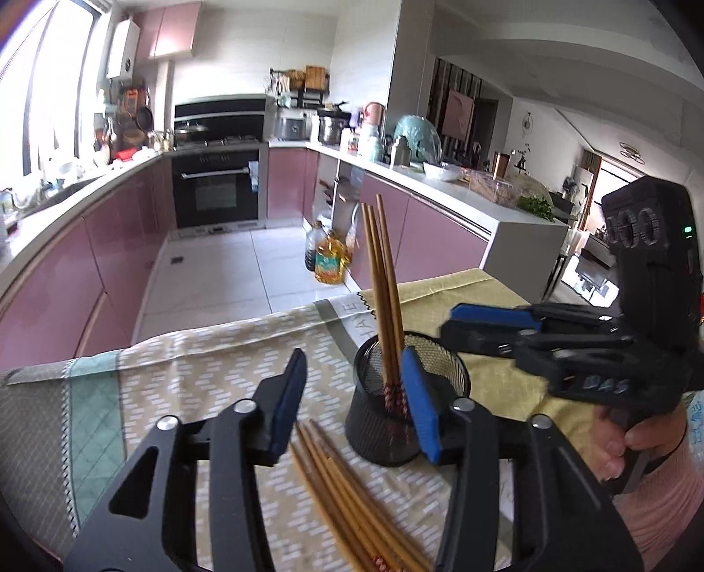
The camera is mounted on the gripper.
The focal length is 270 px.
1. Looking at this photo, what's the depth of the spot at pixel (367, 149), in centimeters?
145 centimetres
2. the depth at the spot at pixel (332, 437), in centimeters?
22 centimetres
3. Range to the spot at pixel (315, 109), in centimeters?
231 centimetres
